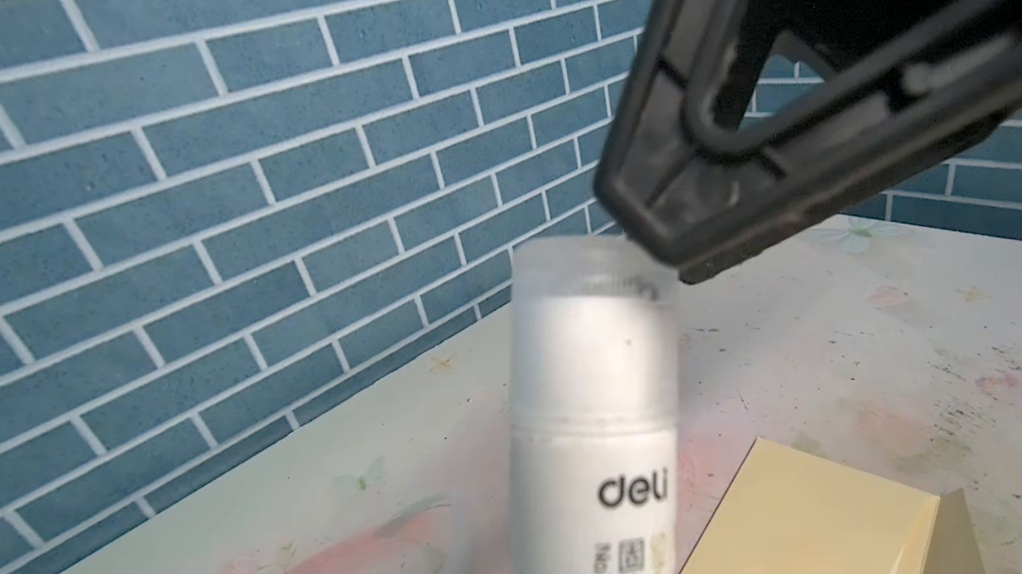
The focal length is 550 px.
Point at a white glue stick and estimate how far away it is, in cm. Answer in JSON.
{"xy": [592, 477], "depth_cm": 7.3}
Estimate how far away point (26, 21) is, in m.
0.351
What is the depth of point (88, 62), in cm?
37.4
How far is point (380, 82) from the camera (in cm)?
50.3
